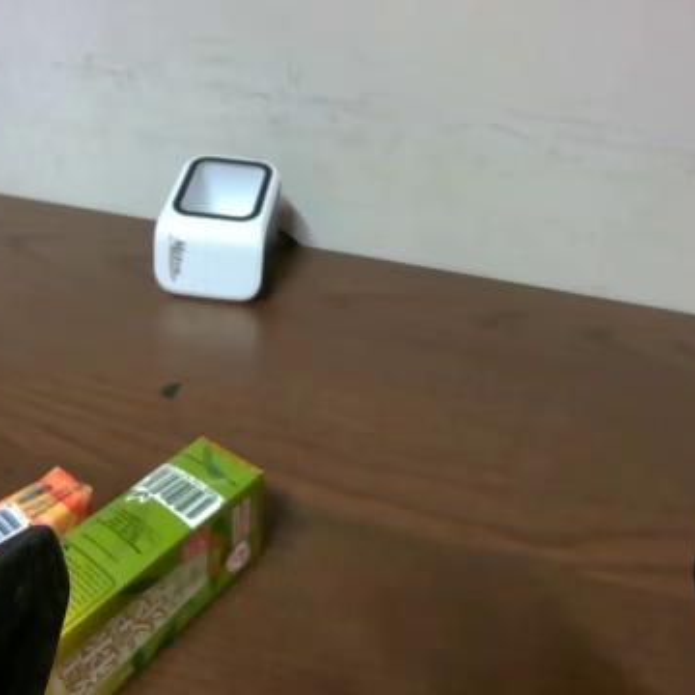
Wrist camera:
With only leftward moves allowed in the camera's view, which of the orange packet seen at (51, 502) or the barcode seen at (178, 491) should be moved to close the gap between them? The barcode
If the image were spun half a turn in its own plane, would the barcode lie to the left or right of the orange packet seen at (51, 502)? Left
Ignoring the half of the frame that the green box seen at (166, 547) is in, which half remains to look at, left or right? Right
